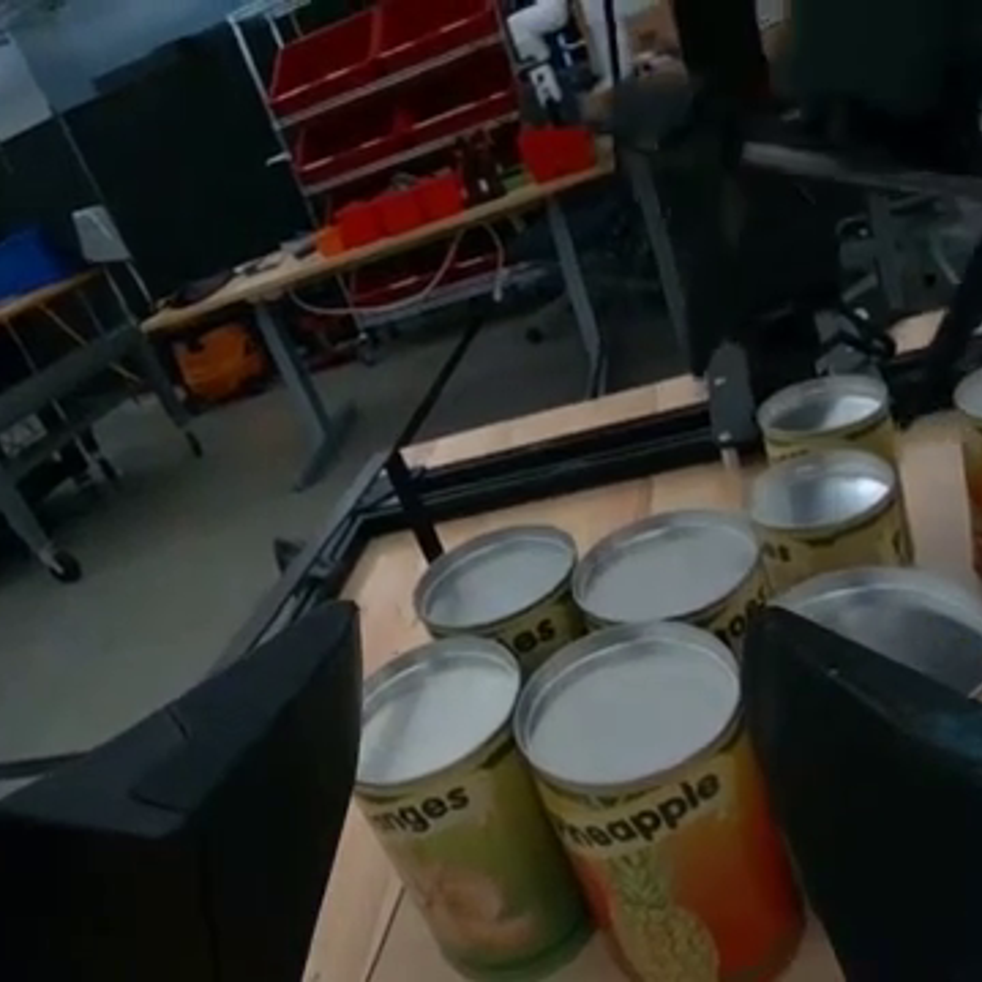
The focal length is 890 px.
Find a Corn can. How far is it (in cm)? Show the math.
Pixel: (669, 571)
Edge pixels: (586, 556), (769, 587)
Apparent size = sqrt((769 - 586)**2 + (587 - 556)**2) = 186 px
True size ~ 6.6 cm
Distance from the camera = focal length * true size / apparent size = 890 * 6.6 / 186 = 31.6 cm
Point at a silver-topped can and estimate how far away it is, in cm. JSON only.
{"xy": [495, 590], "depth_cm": 33.0}
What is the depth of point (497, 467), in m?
0.760
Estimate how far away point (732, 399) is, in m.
0.665
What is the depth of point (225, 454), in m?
4.194
